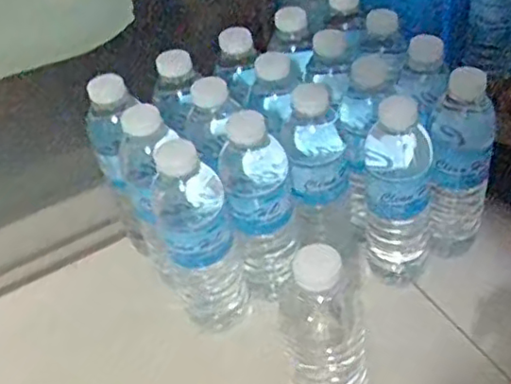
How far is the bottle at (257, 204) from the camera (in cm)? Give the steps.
Endpoints: (231, 115), (277, 296)
Real size ≈ 17.2 cm
Apparent size = √((277 - 231)² + (296 - 115)²) = 187 px
Focal length ≈ 630 px
Distance from the camera = focal length × real size / apparent size = 630 × 17.2 / 187 = 57.9 cm
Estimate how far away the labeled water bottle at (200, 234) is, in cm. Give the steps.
Endpoints: (174, 138), (220, 330)
Real size ≈ 17.6 cm
Apparent size = √((220 - 174)² + (330 - 138)²) = 197 px
Distance from the camera = focal length × real size / apparent size = 630 × 17.6 / 197 = 56.3 cm
